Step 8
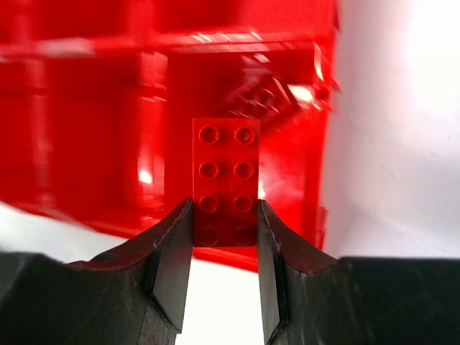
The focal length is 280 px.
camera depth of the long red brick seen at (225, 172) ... 0.134 m.
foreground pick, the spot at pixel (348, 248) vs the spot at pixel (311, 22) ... The spot at pixel (311, 22).
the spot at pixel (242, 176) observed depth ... 0.134 m.
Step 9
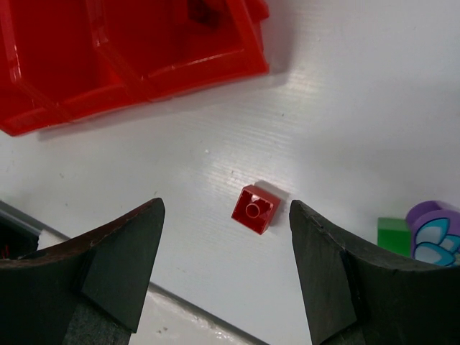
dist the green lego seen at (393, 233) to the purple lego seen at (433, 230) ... 0.028 m.
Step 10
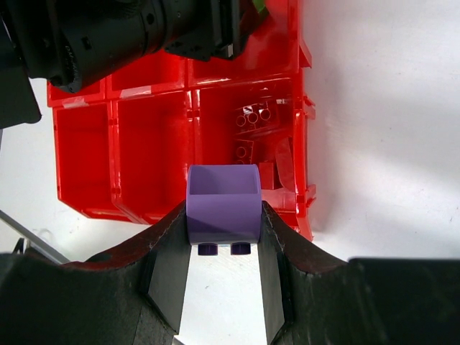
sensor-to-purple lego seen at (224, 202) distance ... 0.123 m.
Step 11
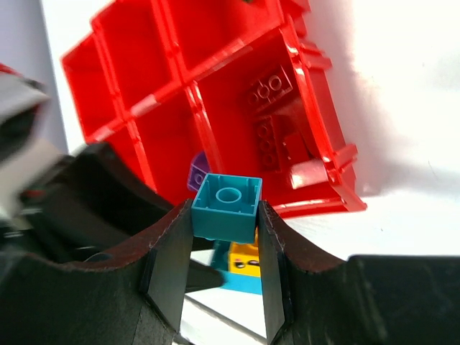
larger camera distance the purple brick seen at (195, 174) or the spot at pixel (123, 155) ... The spot at pixel (123, 155).
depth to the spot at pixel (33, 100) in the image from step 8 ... 0.241 m.
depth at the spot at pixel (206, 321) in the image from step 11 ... 0.501 m.
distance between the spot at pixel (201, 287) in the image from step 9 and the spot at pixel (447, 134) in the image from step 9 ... 0.263 m.
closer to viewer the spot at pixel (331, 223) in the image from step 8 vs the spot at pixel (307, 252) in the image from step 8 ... The spot at pixel (307, 252) in the image from step 8.
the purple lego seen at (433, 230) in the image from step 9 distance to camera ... 0.185 m.
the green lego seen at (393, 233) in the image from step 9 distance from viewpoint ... 0.208 m.
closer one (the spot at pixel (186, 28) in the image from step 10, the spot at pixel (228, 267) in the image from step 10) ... The spot at pixel (186, 28) in the image from step 10.
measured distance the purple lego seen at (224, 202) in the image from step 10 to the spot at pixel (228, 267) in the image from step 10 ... 0.294 m.
